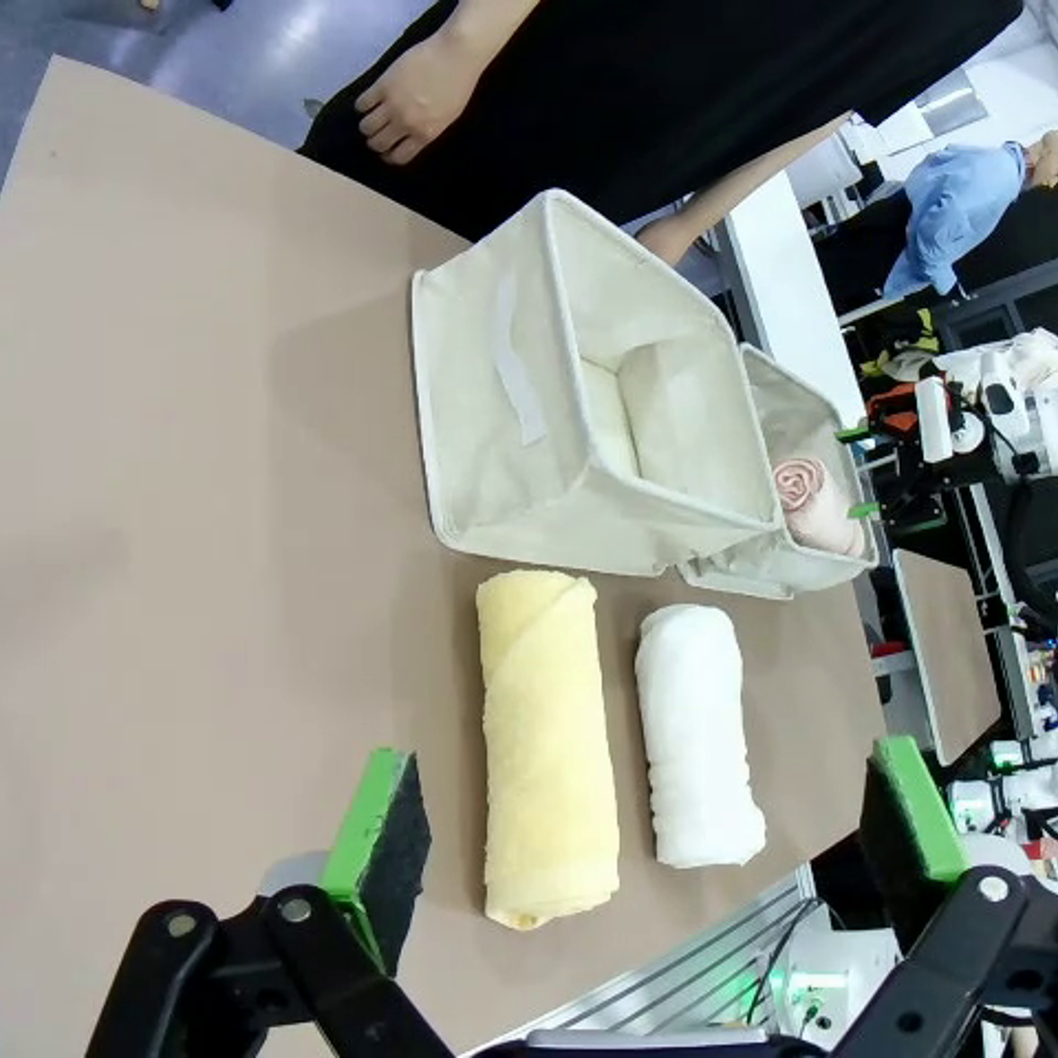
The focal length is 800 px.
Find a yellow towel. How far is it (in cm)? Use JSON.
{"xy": [534, 739], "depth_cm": 45.4}
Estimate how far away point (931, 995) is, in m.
0.078
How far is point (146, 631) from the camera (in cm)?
32.4
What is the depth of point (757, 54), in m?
0.598
